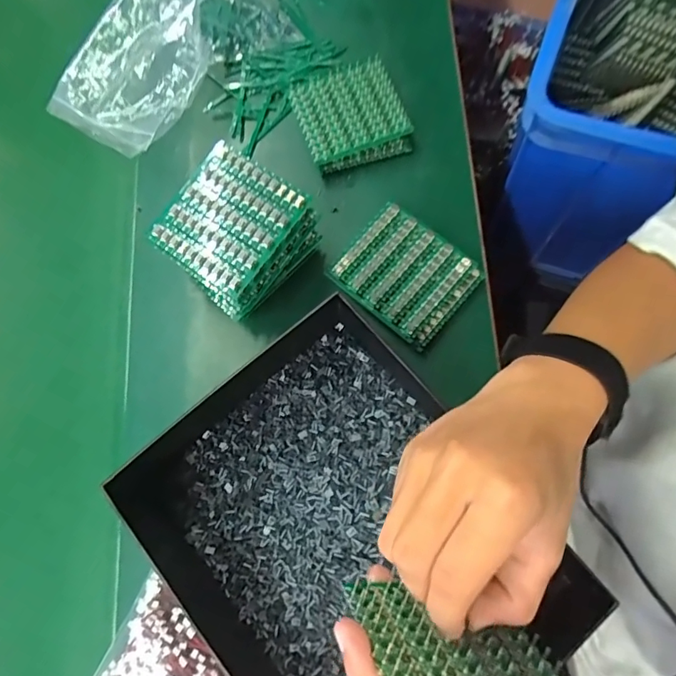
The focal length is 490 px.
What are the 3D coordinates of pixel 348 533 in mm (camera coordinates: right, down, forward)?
(7, 120, 298)

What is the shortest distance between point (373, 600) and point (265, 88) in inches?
16.81

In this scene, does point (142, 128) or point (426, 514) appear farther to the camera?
point (142, 128)

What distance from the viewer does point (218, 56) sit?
1.543 ft

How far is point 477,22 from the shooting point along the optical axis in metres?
0.876

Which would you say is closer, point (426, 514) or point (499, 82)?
point (426, 514)

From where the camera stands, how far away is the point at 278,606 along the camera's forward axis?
1.002 feet

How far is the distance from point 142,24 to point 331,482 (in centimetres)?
44.4

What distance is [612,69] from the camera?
0.633 m

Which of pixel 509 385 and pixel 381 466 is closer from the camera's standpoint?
pixel 509 385

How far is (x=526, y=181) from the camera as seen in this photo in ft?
1.964

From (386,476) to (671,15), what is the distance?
2.281 ft

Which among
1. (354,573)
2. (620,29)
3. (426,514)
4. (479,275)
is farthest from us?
(620,29)

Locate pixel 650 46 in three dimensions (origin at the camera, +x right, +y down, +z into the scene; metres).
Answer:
(0.396, -0.370, 0.618)

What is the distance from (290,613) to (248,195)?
275mm

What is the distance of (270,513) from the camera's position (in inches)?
12.50

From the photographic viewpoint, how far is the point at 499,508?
0.189 metres

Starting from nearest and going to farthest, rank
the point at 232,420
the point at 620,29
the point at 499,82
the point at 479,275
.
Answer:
the point at 232,420
the point at 479,275
the point at 620,29
the point at 499,82

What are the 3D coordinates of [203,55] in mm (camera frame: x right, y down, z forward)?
(-118, -248, 427)

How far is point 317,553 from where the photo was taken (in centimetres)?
30.2

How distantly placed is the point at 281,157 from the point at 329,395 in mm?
226

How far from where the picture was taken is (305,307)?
408mm

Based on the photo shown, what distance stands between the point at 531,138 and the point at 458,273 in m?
0.248
